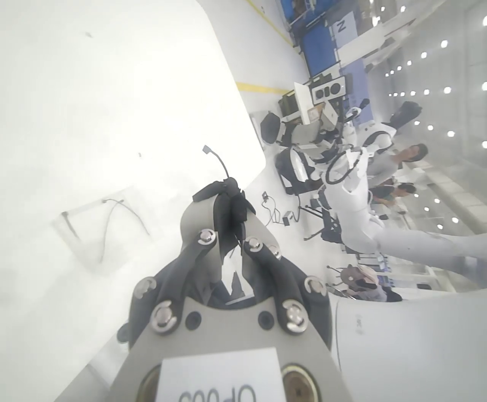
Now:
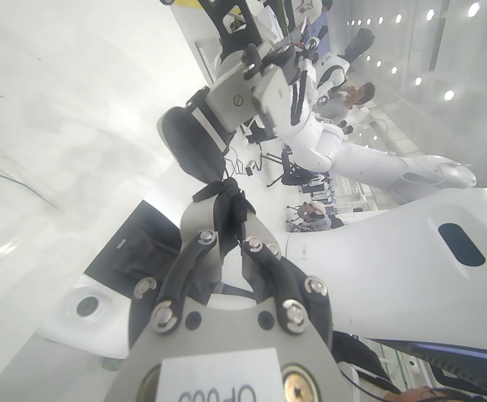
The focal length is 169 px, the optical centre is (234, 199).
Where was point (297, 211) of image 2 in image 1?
[340, 273]
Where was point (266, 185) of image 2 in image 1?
[303, 238]
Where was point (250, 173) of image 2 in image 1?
[287, 223]
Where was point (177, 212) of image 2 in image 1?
hidden
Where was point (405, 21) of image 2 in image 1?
[456, 92]
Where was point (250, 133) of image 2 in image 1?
[289, 185]
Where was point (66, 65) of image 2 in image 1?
[175, 139]
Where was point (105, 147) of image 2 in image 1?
[185, 193]
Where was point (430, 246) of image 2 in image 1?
out of view
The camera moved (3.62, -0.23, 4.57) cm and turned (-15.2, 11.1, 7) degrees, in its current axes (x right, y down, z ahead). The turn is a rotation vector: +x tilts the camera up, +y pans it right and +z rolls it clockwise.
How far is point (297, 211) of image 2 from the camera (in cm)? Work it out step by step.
Match in image 1: (340, 273)
Lens distortion: small
Corrected for the turn = (340, 273) rotated by (15.2, -11.1, -7) degrees = (298, 211)
Shift in x = 298 - 297 = 1 px, too small to triangulate
Depth ≈ 413.7 cm
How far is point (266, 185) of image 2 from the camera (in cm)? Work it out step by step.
Match in image 1: (303, 238)
Lens distortion: small
Corrected for the turn = (303, 238) rotated by (15.2, -11.1, -7) degrees = (267, 185)
Shift in x = 267 - 266 = 1 px, too small to triangulate
Depth ≈ 298.7 cm
